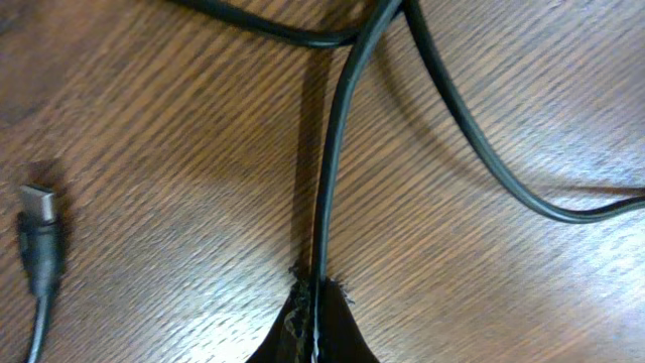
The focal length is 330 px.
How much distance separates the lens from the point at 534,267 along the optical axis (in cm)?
10.1

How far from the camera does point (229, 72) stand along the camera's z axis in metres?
0.07

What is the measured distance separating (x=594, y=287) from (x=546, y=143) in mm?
59

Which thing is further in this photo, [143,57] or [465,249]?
[465,249]

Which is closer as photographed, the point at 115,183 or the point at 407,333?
the point at 115,183

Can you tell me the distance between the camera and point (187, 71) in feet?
0.23

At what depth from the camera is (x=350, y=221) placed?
0.290 ft

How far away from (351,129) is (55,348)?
0.10 m

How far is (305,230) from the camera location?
0.289 feet

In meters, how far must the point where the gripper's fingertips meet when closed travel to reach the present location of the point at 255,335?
0.02

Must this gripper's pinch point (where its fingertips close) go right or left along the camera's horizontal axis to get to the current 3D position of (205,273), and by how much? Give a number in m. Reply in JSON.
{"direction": "left", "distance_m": 0.032}

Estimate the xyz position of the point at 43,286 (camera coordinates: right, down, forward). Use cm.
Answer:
(-7.1, 2.7, 8.2)

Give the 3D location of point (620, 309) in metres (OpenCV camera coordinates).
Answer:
(0.103, 0.044, 0.112)

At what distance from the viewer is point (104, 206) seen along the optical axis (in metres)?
0.08

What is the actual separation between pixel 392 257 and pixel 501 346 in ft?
0.19

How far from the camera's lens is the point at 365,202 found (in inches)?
3.41

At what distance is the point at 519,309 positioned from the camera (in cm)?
10.7

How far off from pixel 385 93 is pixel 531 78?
0.04 metres

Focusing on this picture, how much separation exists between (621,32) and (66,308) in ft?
0.52

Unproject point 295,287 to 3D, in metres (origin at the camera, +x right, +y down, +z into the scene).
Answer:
(-0.008, 0.031, 0.095)

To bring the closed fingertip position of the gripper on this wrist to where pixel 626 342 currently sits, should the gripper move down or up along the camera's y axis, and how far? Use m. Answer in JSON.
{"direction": "down", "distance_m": 0.025}

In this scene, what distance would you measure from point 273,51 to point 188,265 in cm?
6.0

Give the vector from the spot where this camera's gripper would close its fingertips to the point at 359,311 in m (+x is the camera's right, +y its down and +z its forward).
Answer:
(0.012, 0.006, 0.005)

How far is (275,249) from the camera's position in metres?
0.09

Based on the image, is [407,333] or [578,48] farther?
[407,333]
